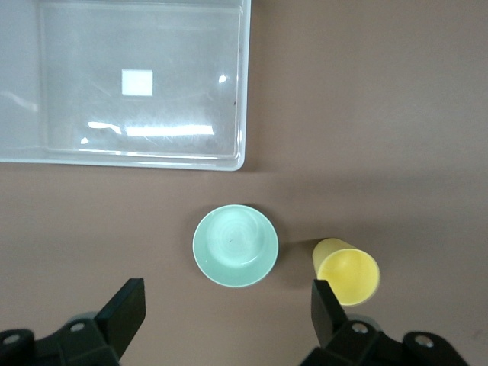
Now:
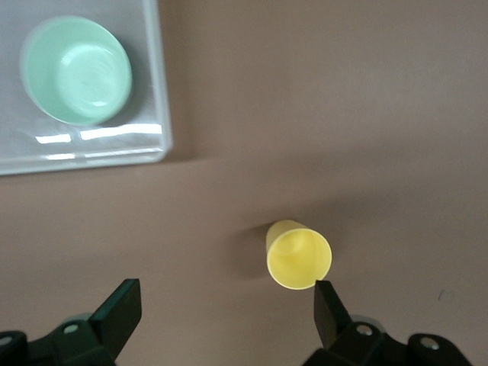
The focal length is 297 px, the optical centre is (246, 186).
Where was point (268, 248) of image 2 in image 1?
[318, 263]
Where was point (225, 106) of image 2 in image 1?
[293, 127]
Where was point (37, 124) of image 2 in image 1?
[125, 123]
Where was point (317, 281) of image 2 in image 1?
on the gripper
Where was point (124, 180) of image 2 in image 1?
[192, 182]
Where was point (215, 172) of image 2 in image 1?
[275, 186]
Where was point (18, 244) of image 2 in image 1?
[92, 226]
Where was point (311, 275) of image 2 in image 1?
[356, 294]
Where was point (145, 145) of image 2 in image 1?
[216, 153]
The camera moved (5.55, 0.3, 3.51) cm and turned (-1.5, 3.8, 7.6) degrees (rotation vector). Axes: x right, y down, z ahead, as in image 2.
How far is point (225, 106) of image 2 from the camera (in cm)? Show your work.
Same point in image 1: (293, 127)
Lens distortion: small
Corrected for the turn = (293, 127) rotated by (1.5, -3.8, -7.6) degrees = (265, 115)
Shift in x = 265 - 225 = 40 px
Pixels from centre = 265 - 246 = 19 px
Depth = (focal length × move right - pixels from centre × move ahead) / shift = (297 × 5.55 - 19 × 3.51) / 40 = (1648.35 - 66.69) / 40 = 1581.66 / 40 = 39.5 cm
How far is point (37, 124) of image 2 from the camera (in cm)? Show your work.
Same point in image 1: (125, 123)
Lens distortion: small
Corrected for the turn = (125, 123) rotated by (1.5, -3.8, -7.6) degrees = (93, 131)
Shift in x = 93 - 37 = 56 px
Pixels from centre = 93 - 246 = -153 px
Depth = (focal length × move right - pixels from centre × move ahead) / shift = (297 × 5.55 - (-153) × 3.51) / 56 = (1648.35 - (-537.03)) / 56 = 2185.38 / 56 = 39.0 cm
